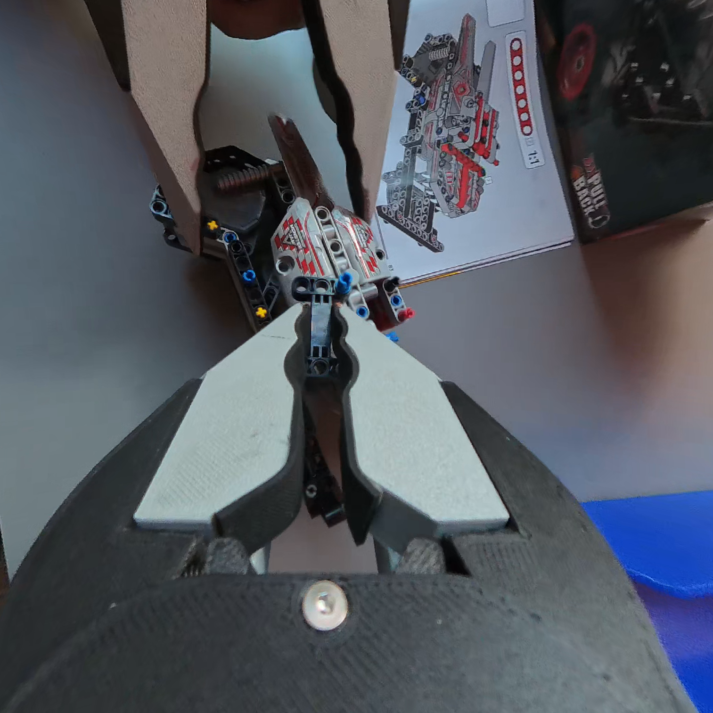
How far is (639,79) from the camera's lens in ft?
0.632

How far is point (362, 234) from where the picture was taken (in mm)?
177

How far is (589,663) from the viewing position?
4.9cm

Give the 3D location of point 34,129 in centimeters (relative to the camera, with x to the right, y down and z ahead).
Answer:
(-19.0, -13.4, 20.0)

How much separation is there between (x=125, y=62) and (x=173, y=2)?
0.077 feet

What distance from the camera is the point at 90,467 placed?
0.697 feet

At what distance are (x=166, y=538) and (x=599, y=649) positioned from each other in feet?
0.207

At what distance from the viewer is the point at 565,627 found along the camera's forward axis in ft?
0.182

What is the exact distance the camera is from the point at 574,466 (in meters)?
0.260

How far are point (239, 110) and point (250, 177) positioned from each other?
3.21 inches

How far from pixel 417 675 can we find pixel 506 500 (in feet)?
0.111

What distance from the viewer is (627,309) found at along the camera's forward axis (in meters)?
0.262

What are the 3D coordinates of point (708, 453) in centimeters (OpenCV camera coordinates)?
(22.6, 6.2, 27.4)

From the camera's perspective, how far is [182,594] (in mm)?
50

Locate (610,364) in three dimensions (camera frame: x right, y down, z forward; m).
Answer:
(0.160, 0.004, 0.262)

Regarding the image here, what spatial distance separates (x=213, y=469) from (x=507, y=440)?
6.0 centimetres

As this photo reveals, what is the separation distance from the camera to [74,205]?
8.09 inches

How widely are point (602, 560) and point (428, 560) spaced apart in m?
0.027
